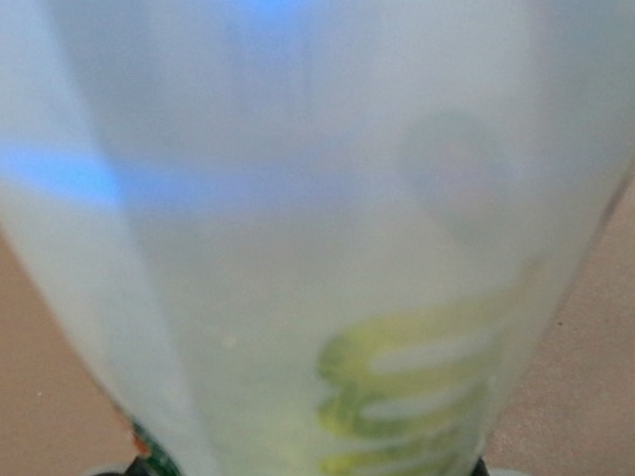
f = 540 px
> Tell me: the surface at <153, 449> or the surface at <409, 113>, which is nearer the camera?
The surface at <153, 449>
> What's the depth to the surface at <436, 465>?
11.2 centimeters
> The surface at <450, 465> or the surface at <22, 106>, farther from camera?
The surface at <22, 106>
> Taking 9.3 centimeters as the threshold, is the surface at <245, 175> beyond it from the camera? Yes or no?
Yes
